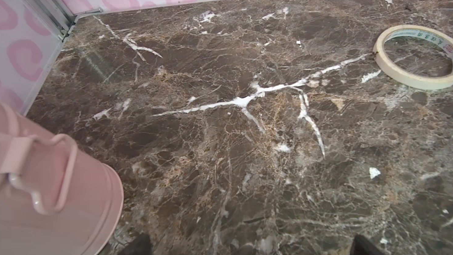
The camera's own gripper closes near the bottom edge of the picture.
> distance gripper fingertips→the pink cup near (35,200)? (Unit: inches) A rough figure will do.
About 5 in.
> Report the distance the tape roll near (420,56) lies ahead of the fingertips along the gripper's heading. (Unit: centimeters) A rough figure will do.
Approximately 19 cm.
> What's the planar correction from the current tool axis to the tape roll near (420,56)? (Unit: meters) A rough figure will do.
0.20 m right; 0.05 m up.
